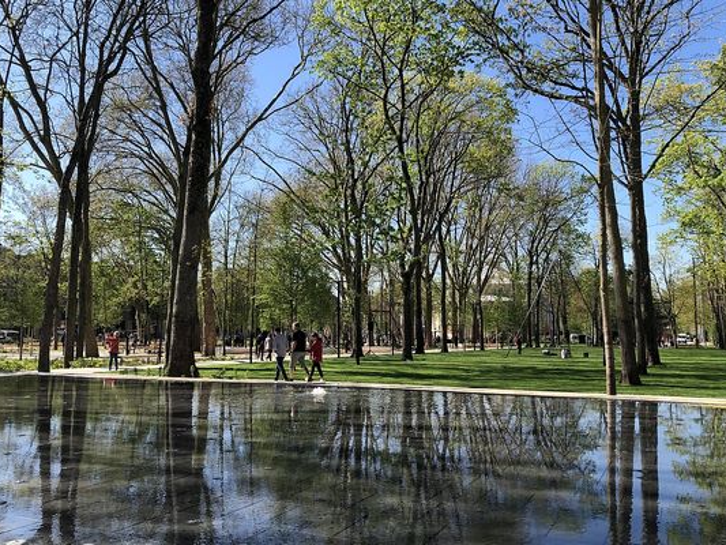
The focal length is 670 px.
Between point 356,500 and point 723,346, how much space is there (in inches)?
2885

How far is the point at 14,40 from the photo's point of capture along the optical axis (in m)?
24.8

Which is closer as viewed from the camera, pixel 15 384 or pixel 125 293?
pixel 15 384

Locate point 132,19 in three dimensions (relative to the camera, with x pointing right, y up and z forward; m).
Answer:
(-8.32, 9.13, 24.08)

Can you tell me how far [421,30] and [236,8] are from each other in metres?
7.51

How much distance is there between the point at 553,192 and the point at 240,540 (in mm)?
50771

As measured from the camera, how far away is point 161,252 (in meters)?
50.5

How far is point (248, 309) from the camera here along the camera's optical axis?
66.4 m

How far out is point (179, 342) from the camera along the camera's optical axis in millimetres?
21524

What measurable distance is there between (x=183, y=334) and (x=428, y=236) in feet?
66.0

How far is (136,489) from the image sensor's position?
6.44 meters

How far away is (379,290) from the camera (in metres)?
76.9

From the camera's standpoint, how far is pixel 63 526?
5228 millimetres

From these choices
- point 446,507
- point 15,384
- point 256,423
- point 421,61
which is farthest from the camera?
point 421,61

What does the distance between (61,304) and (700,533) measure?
68792 mm

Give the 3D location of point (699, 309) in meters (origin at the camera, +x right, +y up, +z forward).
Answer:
(40.02, -4.46, 79.94)

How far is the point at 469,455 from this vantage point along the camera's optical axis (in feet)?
27.5

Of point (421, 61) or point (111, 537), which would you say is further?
point (421, 61)

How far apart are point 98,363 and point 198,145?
46.8 feet

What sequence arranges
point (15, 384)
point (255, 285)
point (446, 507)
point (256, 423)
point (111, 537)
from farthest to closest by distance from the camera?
point (255, 285), point (15, 384), point (256, 423), point (446, 507), point (111, 537)

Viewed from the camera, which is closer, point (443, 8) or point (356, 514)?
point (356, 514)

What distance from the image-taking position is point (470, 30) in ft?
71.6

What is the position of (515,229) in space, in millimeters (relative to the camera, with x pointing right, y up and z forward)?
(12821, 3606, 56340)
